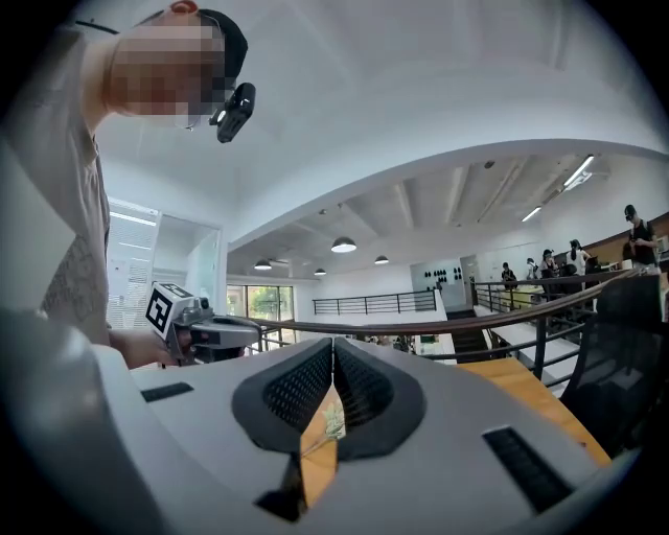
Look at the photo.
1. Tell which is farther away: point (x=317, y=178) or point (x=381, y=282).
Between point (x=381, y=282) and point (x=317, y=178), the one that lies farther from the camera is point (x=381, y=282).
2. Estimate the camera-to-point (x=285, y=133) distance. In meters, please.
Relative to the camera, point (x=285, y=133) sits at a depth of 1.94 m.
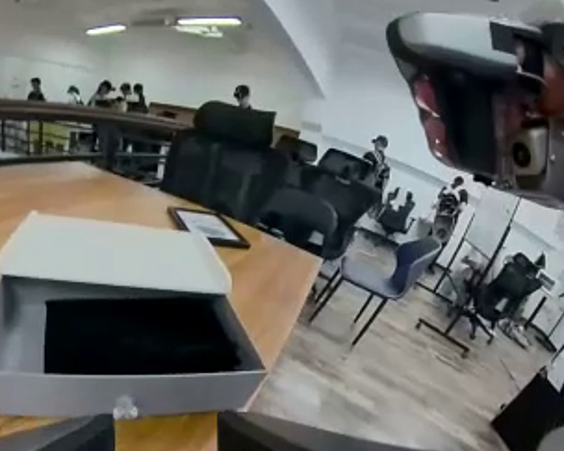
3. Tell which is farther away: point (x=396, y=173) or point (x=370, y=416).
Between point (x=370, y=416) and point (x=396, y=173), the one that lies farther from the camera is point (x=396, y=173).
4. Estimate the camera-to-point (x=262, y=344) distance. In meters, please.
Relative to the camera, point (x=262, y=344) sits at a depth of 0.34 m.
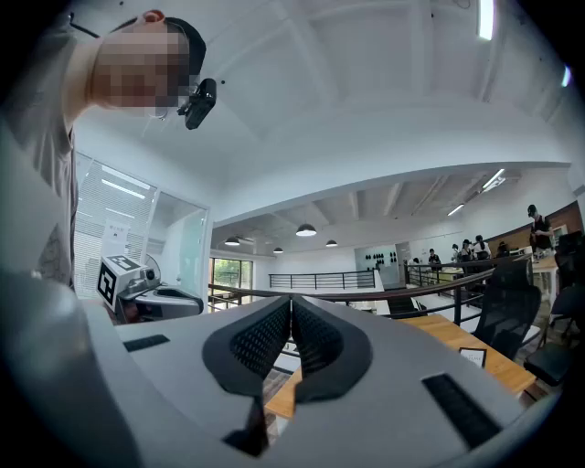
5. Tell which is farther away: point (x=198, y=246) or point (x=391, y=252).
Between point (x=391, y=252) and point (x=198, y=246), the one that lies farther from the camera is point (x=391, y=252).
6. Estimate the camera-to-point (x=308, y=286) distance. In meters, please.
Relative to the camera, point (x=308, y=286) sits at a depth of 6.56 m.
